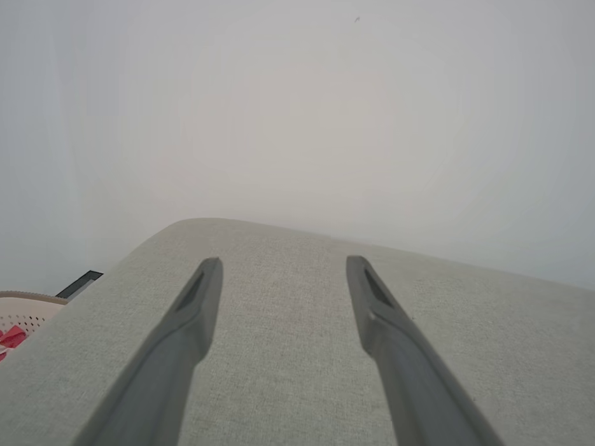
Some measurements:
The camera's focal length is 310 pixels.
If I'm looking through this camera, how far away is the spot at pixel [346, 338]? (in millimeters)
about 309 mm
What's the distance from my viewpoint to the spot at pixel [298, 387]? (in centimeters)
about 25.9 cm
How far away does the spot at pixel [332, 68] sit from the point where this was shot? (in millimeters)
about 558 mm
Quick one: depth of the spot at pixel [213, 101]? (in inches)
about 24.4 in
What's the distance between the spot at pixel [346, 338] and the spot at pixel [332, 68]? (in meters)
about 0.463 m
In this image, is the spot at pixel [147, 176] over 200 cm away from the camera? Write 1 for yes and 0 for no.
0
